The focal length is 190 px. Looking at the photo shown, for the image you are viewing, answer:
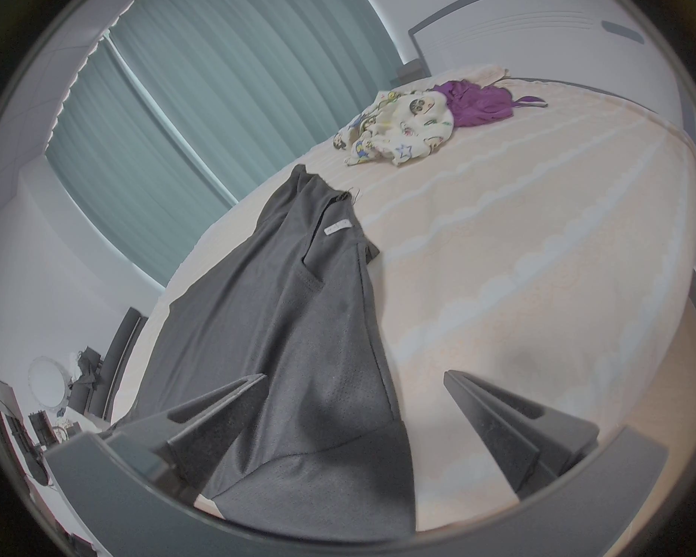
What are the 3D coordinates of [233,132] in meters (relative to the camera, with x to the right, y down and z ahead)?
(-0.874, -1.114, 1.128)

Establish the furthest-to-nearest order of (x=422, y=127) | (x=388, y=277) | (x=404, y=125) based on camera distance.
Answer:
(x=404, y=125) > (x=422, y=127) > (x=388, y=277)

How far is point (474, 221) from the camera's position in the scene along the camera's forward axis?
14.0cm

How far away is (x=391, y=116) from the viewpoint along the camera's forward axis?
0.31 meters

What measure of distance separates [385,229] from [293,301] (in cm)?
11.5

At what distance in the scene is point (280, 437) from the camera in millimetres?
99

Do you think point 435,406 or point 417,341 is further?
point 417,341

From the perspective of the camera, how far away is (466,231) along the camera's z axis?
137mm

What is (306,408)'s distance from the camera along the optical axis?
0.10 metres

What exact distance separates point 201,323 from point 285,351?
0.22 metres

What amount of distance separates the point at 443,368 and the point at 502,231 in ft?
0.36

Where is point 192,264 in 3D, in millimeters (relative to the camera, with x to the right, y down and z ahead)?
(-687, -64, 716)

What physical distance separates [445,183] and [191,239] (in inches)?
86.61

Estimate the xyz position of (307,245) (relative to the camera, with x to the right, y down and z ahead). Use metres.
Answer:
(-0.051, -0.041, 0.238)

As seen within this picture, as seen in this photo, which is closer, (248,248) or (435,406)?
(435,406)

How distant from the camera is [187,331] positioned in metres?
0.28

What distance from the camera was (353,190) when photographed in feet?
0.95

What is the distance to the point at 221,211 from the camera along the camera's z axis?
1514 millimetres

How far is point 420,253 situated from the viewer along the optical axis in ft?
0.49

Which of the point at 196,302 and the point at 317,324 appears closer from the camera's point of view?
the point at 317,324

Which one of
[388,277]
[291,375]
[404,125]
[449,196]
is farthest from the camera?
[404,125]

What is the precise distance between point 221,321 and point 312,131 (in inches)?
62.14

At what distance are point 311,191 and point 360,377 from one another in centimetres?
32.0
